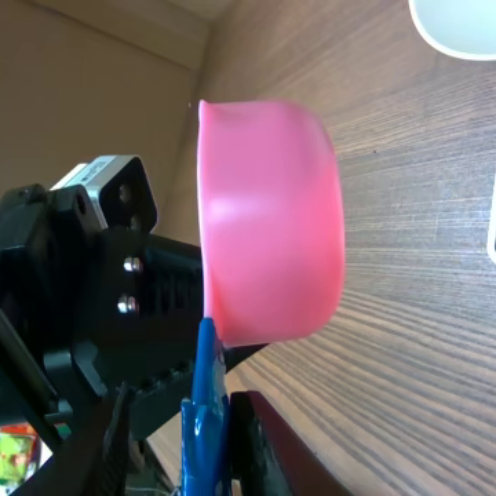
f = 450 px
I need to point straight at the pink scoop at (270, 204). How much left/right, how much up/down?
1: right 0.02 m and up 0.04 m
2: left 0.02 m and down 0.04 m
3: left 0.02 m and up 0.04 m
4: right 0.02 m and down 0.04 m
1: right 0.02 m and up 0.04 m
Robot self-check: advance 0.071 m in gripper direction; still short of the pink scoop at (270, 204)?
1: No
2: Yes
1: No
